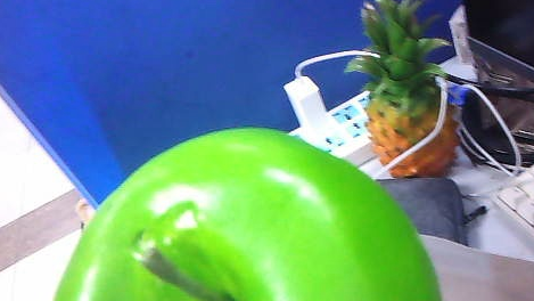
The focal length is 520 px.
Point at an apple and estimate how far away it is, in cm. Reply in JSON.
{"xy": [249, 276], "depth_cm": 8.3}
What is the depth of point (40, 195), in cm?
232.4
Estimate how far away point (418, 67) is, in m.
0.523
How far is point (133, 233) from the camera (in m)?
0.090
